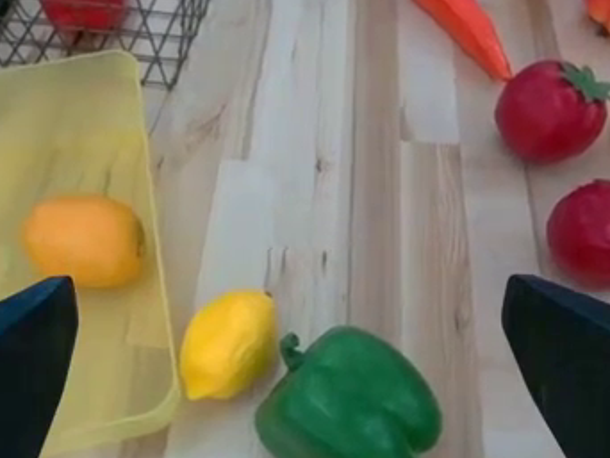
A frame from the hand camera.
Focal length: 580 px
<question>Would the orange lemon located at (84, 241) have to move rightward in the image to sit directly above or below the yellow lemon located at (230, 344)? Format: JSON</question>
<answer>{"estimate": "yes"}</answer>
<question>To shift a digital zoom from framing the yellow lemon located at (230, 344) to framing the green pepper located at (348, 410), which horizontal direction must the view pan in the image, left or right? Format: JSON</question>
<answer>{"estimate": "right"}</answer>
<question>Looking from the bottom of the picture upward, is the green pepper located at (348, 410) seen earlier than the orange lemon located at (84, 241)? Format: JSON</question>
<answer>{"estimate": "yes"}</answer>
